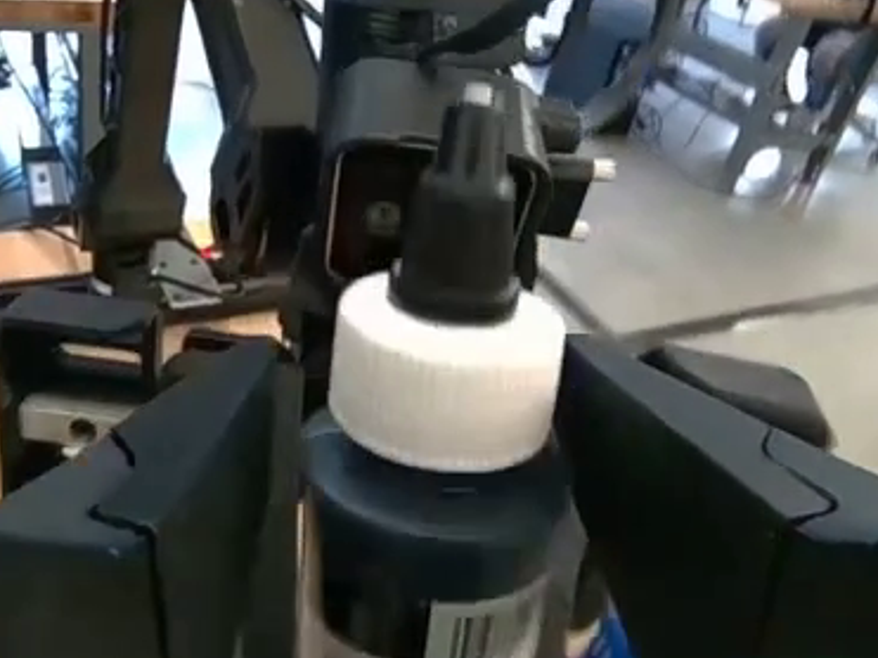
the white ribbed cap range from camera	3 in
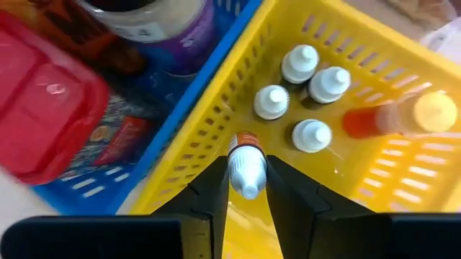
the yellow tray at x=392, y=172 range from camera	5 in
